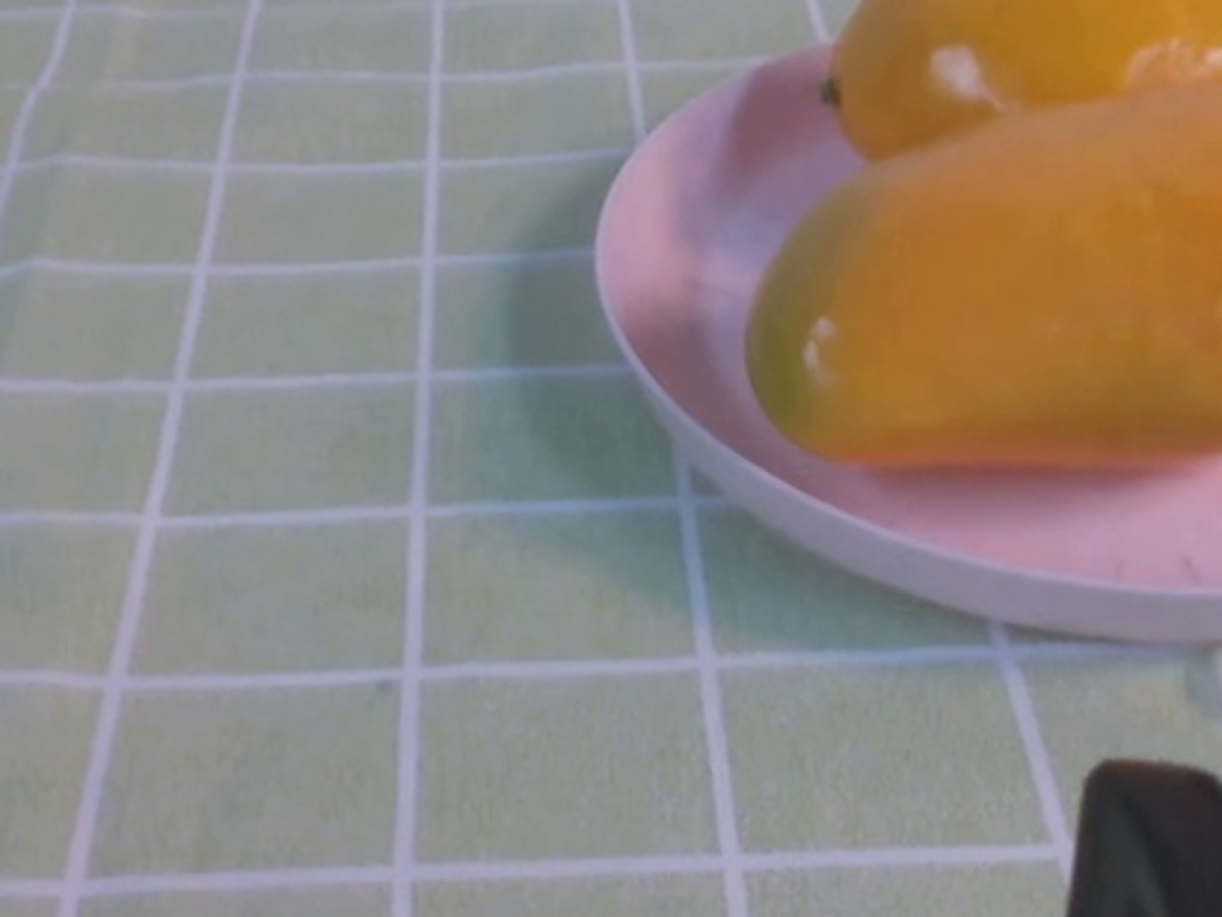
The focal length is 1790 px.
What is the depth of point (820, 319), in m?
0.280
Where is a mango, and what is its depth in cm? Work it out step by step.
Pixel: (1146, 277)
Endpoints: (1072, 105), (1137, 468)
Apparent size = √((1137 − 1072)² + (468 − 105)²) = 369 px
True size ≈ 6.2 cm
Distance = focal length × true size ÷ apparent size = 1790 × 6.2 ÷ 369 = 30.1 cm
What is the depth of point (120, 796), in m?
0.273
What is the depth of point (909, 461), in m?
0.293
